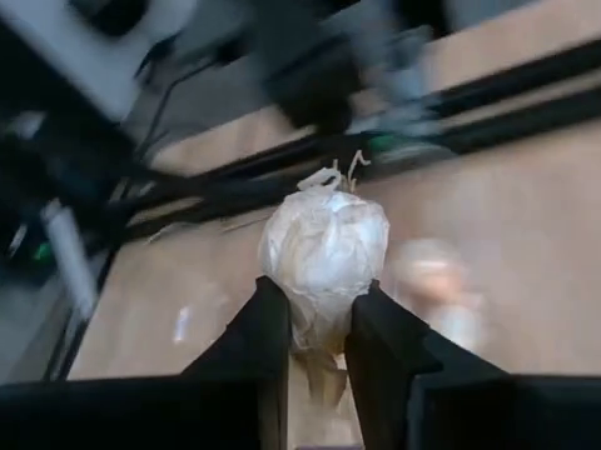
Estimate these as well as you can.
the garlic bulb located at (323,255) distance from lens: 96 mm
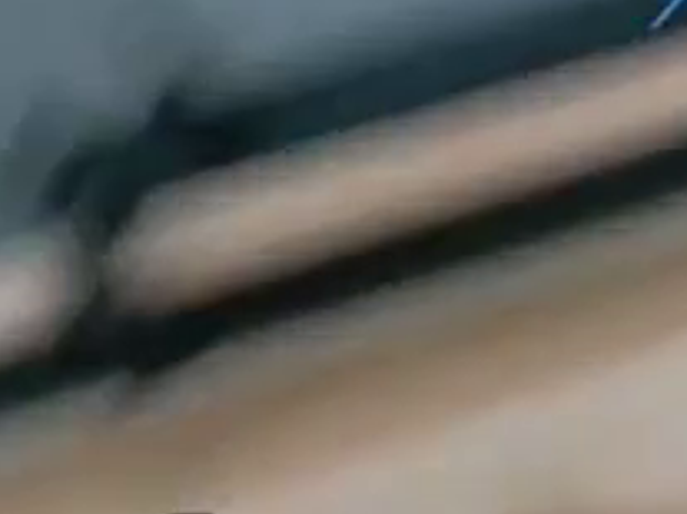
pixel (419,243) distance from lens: 311 mm
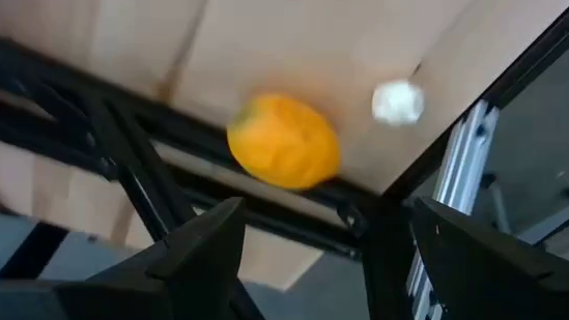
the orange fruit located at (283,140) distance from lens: 198 mm
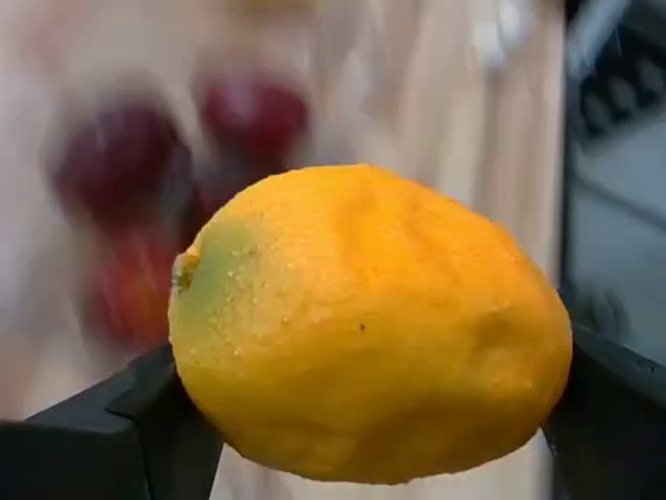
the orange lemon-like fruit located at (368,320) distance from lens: 65 mm
